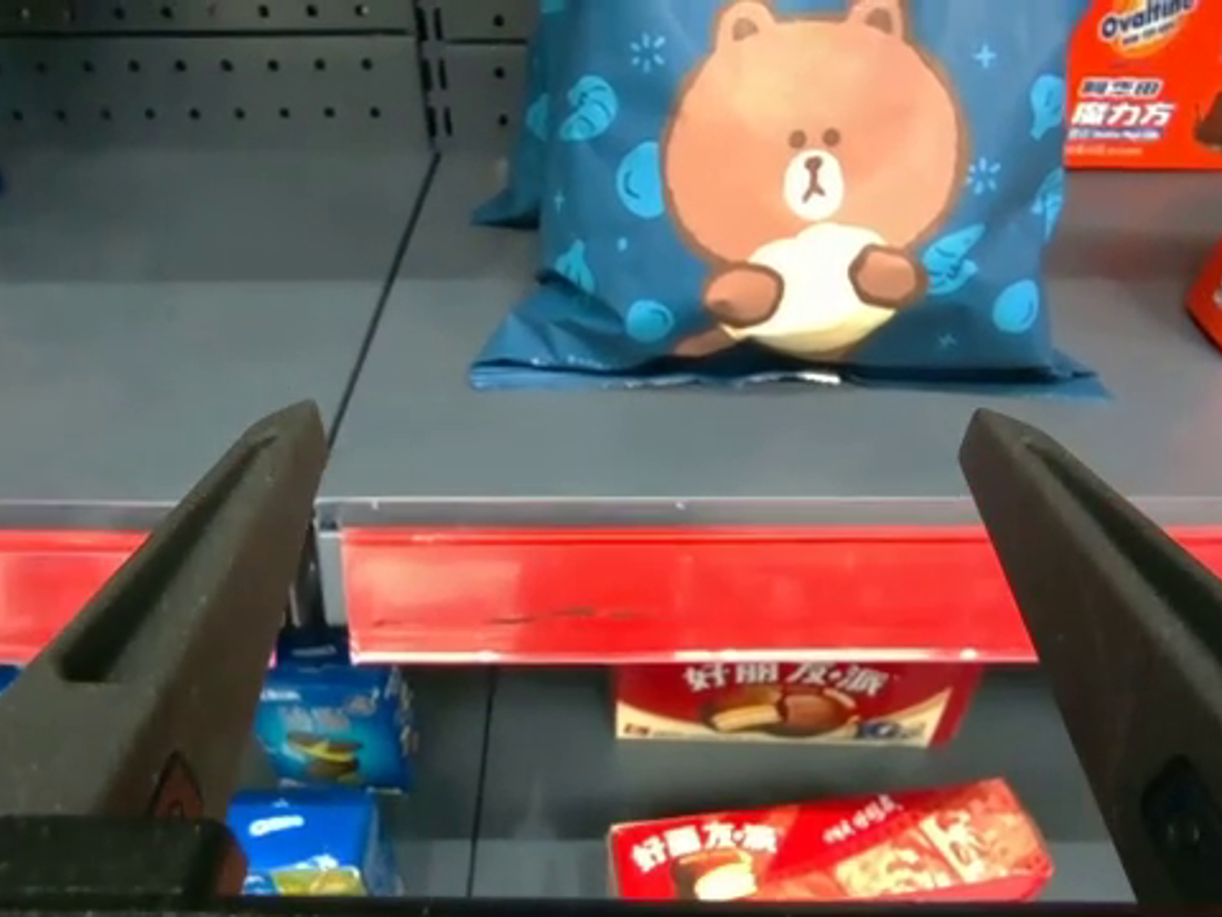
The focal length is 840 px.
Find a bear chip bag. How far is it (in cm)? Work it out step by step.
Pixel: (805, 177)
Endpoints: (546, 196), (1062, 196)
Span in the image = 1062 - 546 = 516 px
True span ≈ 15.8 cm
Distance = focal length * true span / span in the image = 840 * 15.8 / 516 = 25.7 cm
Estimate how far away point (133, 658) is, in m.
0.079
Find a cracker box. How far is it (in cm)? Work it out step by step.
Pixel: (805, 701)
Endpoints: (617, 704), (968, 704)
Span in the image = 968 - 617 = 351 px
True span ≈ 25.8 cm
Distance = focal length * true span / span in the image = 840 * 25.8 / 351 = 61.7 cm
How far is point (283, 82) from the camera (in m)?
0.464
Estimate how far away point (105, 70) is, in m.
0.472
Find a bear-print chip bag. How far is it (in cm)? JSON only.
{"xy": [510, 212], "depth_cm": 38.0}
